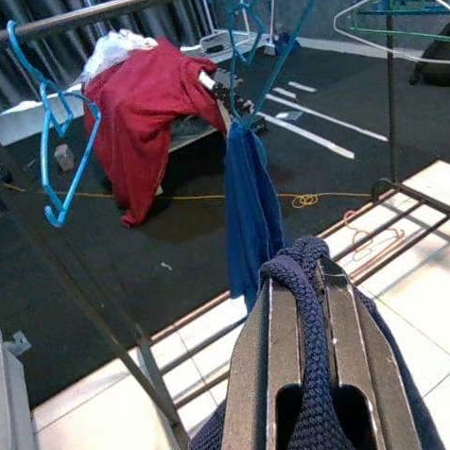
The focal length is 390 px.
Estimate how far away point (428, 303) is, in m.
1.12
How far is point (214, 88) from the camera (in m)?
1.56
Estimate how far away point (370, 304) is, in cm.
11.8
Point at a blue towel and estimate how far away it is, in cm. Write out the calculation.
Location: (251, 216)
Edge pixels: (226, 213), (280, 211)
Size in pixels = sqrt((280 - 226)**2 + (213 - 211)**2) = 54 px
Physical size ~ 10.8 cm
Depth = focal length * physical size / size in pixels = 390 * 10.8 / 54 = 78.0 cm
